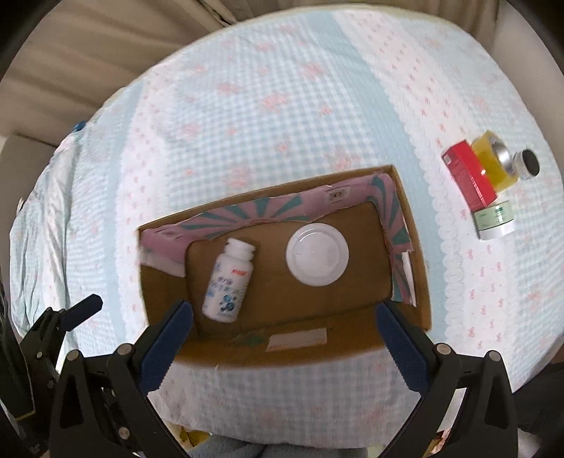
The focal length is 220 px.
In three-dimensional space, how far apart are the white pill bottle at [228, 282] and the open cardboard box at [420, 253]? No need to be exact. Use a full sentence.

Going straight from the white pill bottle at [228, 282] to the open cardboard box at [420, 253] covers 210 millimeters.

distance camera the bedspread at [282, 105]
No need to be exact. Use a full sentence.

From the viewpoint of this photo, the bedspread at [282, 105] is 305 millimeters away.

How far away does the white pill bottle at [228, 282] sit from the point where this was shot? No need to be exact. Use a full sentence.

From the viewpoint of this photo, the white pill bottle at [228, 282] is 252 millimeters away.

Which one is farther, camera-wise: the white lid at [317, 259] or the open cardboard box at [420, 253]? Use a full sentence.

In terms of distance to the camera, between the white lid at [317, 259] and the open cardboard box at [420, 253] the larger belongs to the white lid.

dist the white lid at [317, 259] to the spot at [143, 141]? No need to be exact. Use a full sentence.

The segment joining the white lid at [317, 259] and the spot at [143, 141] has a length of 446 millimeters.

